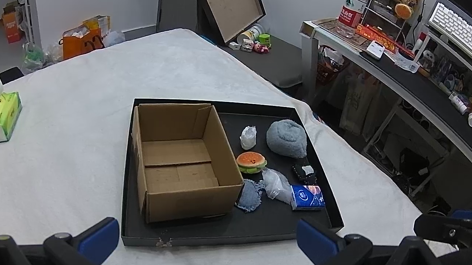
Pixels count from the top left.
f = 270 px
**Question:** Of the blue tissue pack seen at (306, 197) and the cardboard box seen at (189, 175), which is smaller once you account for perspective?
a: the blue tissue pack
b: the cardboard box
**Answer:** a

**Question:** For the blue tissue pack seen at (306, 197), the stationary target, which direction must the cardboard box seen at (189, 175) be moved horizontally in the image?
a: right
b: left
**Answer:** a

**Question:** Toward the cardboard box seen at (189, 175): must the black tray seen at (274, 221) shift left or right in the frame?
a: right
b: left
**Answer:** b

**Question:** If the black tray seen at (274, 221) is your reference, is the cardboard box seen at (189, 175) up or down in this image?
a: down
b: up
**Answer:** b

